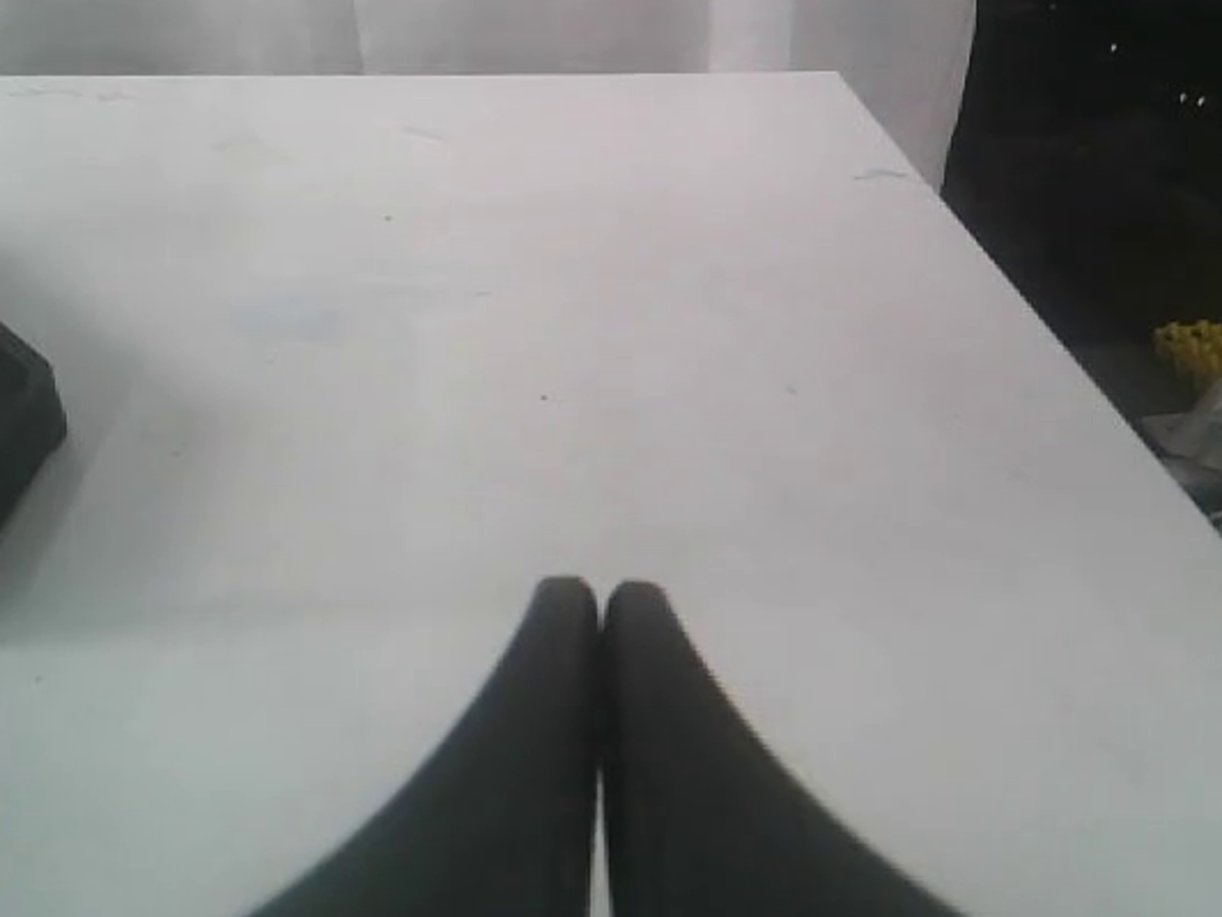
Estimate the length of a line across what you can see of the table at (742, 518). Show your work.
Actual size: about 38.7 cm
Opposite edges: (17, 518), (1200, 518)
Size in pixels = 1200 - 17 = 1183 px
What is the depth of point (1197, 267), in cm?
149.1
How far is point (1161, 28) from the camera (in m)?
1.46
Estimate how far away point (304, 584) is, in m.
0.35
